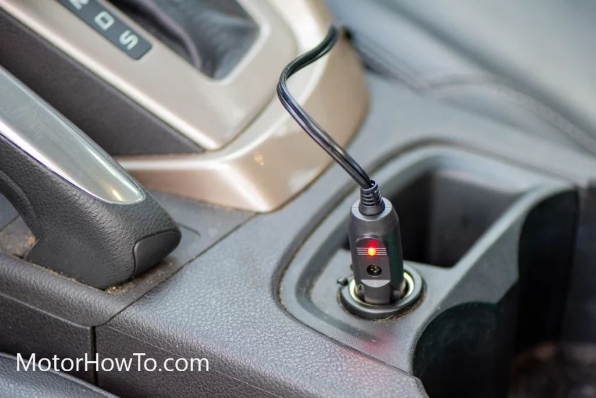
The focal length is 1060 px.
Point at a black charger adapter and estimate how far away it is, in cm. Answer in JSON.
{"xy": [363, 214], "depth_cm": 52.5}
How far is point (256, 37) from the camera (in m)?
0.674
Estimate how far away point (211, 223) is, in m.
0.617
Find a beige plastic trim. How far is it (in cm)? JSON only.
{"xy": [271, 140], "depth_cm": 62.7}
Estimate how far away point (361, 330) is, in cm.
54.9
